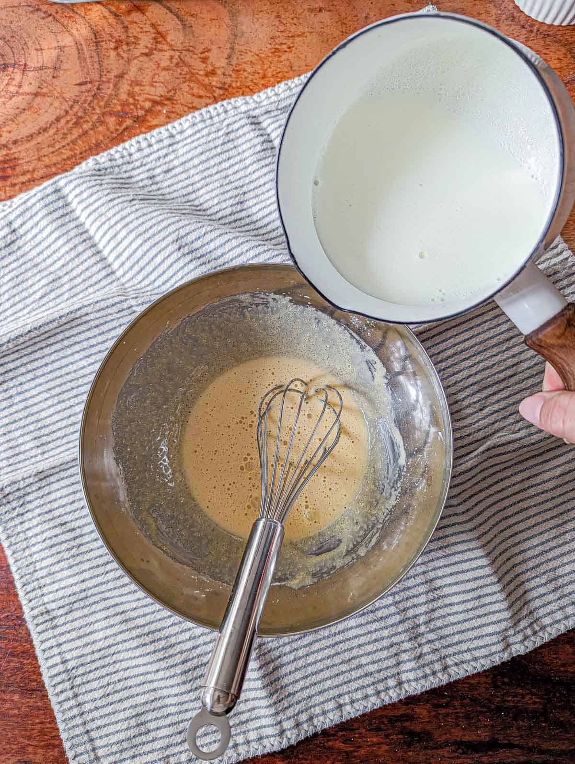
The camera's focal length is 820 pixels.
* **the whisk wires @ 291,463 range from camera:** 0.510 m
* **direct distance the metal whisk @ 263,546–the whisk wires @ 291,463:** 0.095 m
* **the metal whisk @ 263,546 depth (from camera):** 0.423 m
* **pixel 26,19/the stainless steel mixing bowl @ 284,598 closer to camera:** the stainless steel mixing bowl @ 284,598
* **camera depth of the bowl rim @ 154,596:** 0.441 m
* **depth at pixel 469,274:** 0.386 m
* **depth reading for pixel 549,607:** 0.488 m
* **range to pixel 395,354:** 0.479 m
